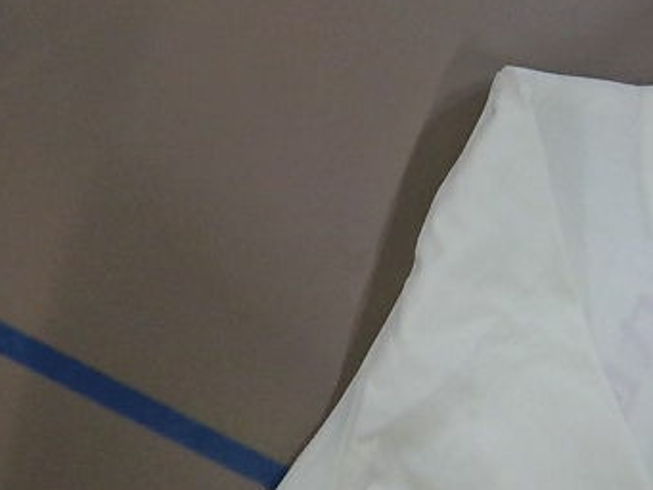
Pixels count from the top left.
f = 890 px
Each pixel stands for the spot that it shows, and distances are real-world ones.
Q1. Tell me how far it is between the point at (213, 311) and the point at (466, 467). Roughly is fine. Reply in plain English.
A1. roughly 12 centimetres

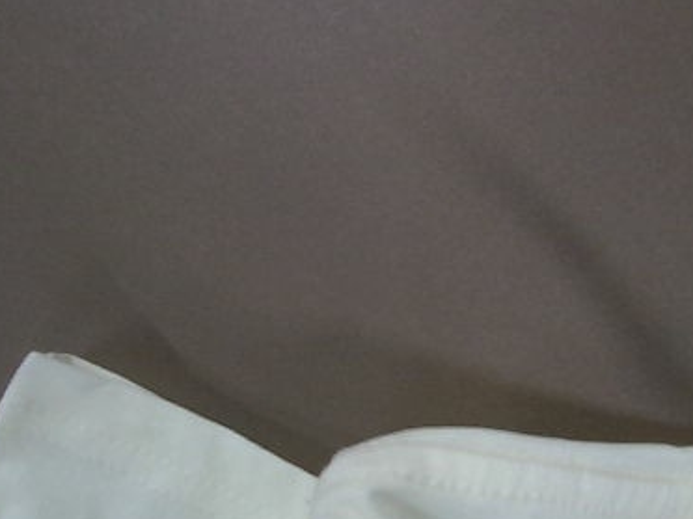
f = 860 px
Q2. Tell me how far it is between the point at (202, 460) and the point at (395, 138). Roughly is fine. Reply in plain English.
A2. roughly 9 centimetres

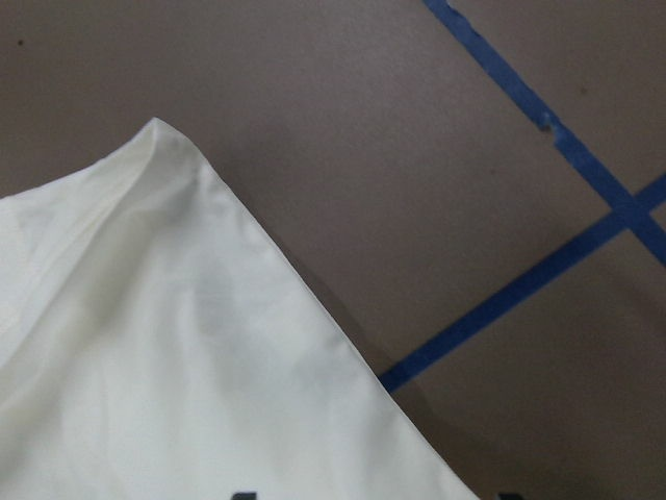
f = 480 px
Q3. Tell me how far it is between the point at (518, 227) and the point at (427, 413). Roughly is fine. Reply in plain English.
A3. roughly 10 centimetres

